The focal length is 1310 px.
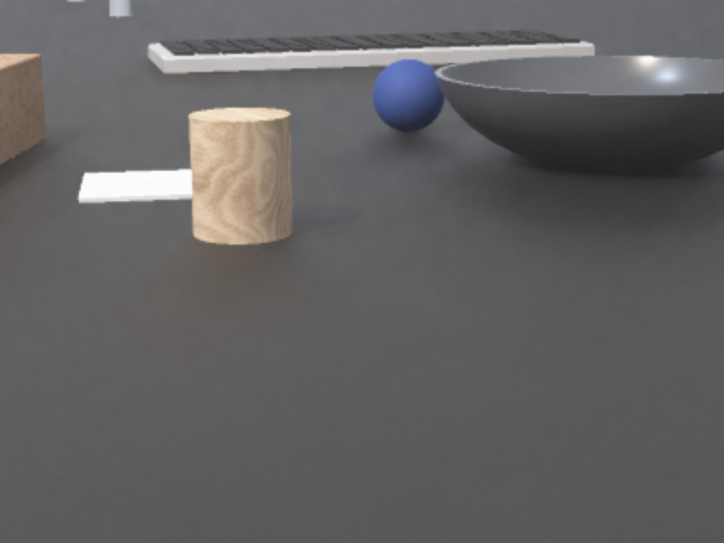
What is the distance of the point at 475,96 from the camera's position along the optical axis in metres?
0.594

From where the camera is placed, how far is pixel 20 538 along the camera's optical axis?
0.246 m

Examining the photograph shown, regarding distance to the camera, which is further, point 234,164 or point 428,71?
point 428,71

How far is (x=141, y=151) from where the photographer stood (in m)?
0.670

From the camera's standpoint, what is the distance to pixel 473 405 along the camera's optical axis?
315 millimetres

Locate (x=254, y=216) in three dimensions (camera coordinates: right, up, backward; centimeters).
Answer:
(-3.9, 2.0, -47.2)

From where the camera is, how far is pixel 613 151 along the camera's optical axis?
582 mm

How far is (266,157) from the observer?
46.9 centimetres

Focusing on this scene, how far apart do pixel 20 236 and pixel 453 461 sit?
259 mm

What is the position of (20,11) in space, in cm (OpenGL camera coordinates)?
(-47.4, 36.1, -181.0)

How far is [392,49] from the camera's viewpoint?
1060 mm

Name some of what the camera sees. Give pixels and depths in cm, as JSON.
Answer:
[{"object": "keyboard", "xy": [354, 51], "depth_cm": 104.8}, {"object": "cylinder", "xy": [241, 175], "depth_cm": 46.8}, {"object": "bowl", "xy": [615, 117], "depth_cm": 56.2}, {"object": "tile", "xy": [135, 186], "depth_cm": 57.1}]

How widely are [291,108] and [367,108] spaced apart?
0.048 meters

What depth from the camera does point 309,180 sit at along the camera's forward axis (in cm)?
59.2

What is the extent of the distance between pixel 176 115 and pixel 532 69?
0.223 m

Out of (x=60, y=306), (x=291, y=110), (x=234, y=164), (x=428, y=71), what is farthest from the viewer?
(x=291, y=110)

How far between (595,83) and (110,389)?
1.474 ft

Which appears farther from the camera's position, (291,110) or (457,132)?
(291,110)
